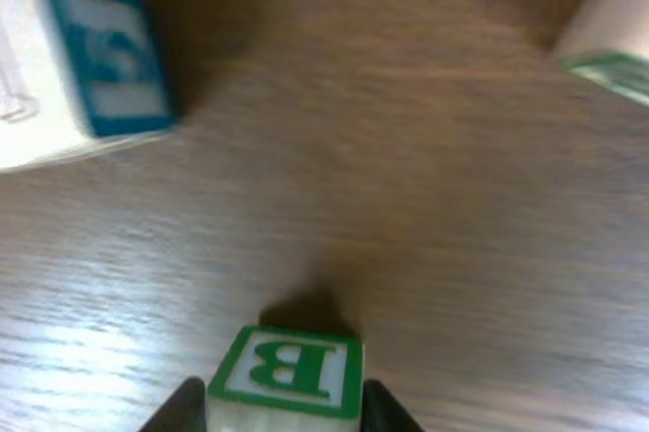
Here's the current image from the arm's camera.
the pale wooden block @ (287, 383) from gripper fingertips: 1.1 cm
